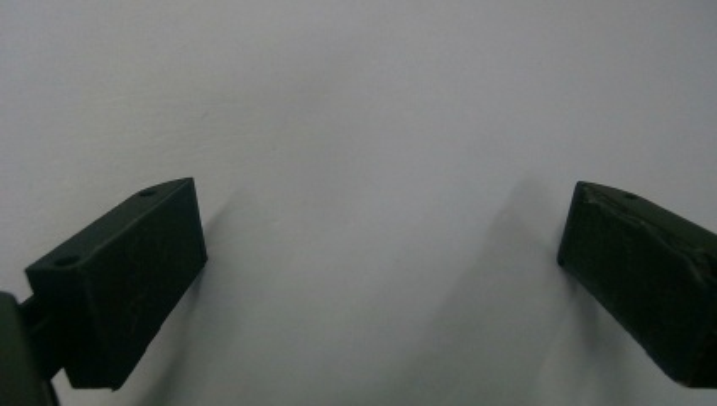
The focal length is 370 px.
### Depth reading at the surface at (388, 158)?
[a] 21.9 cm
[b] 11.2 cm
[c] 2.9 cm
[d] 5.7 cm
b

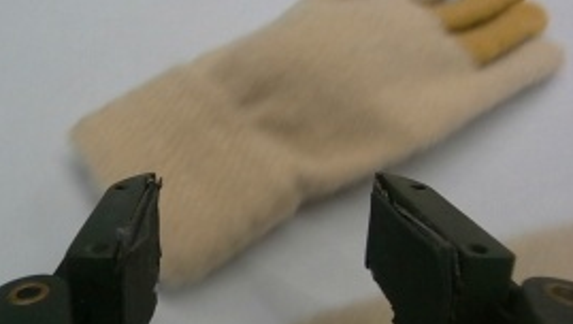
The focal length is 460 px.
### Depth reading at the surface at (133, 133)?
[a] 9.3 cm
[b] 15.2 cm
b

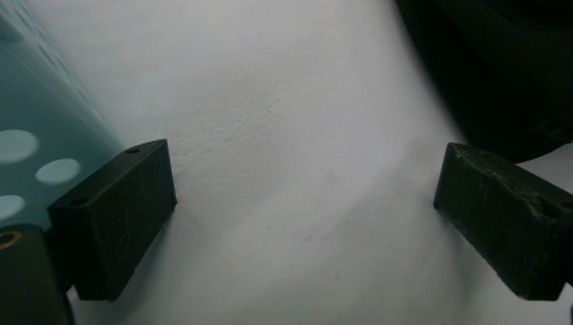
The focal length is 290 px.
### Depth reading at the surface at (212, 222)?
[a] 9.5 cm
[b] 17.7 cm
a

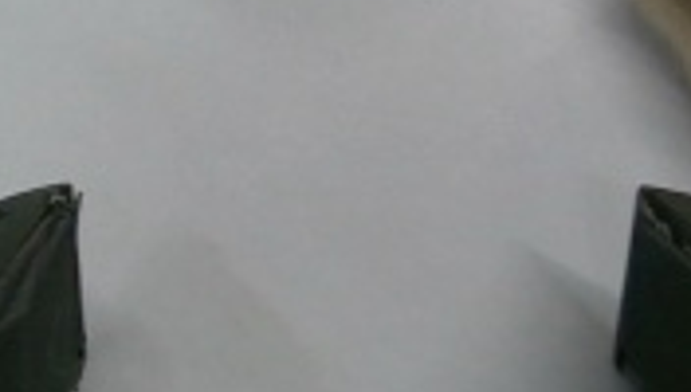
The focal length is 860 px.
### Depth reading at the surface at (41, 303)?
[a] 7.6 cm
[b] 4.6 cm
a

